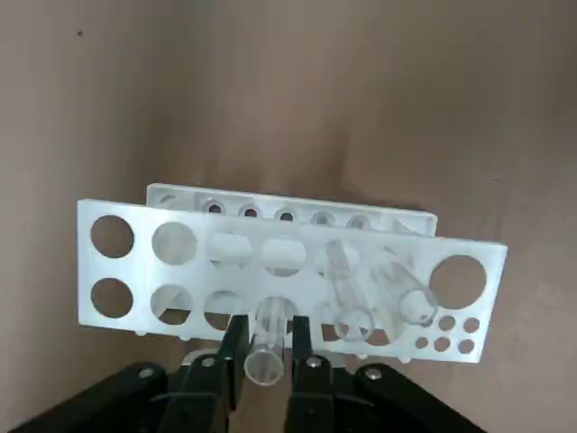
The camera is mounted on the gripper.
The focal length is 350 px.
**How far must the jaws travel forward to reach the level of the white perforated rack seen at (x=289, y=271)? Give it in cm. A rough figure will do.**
3 centimetres

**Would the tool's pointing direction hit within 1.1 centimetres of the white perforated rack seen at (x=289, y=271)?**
no

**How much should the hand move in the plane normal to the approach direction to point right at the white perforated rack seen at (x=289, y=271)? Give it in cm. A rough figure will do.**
right 1 centimetre, up 2 centimetres

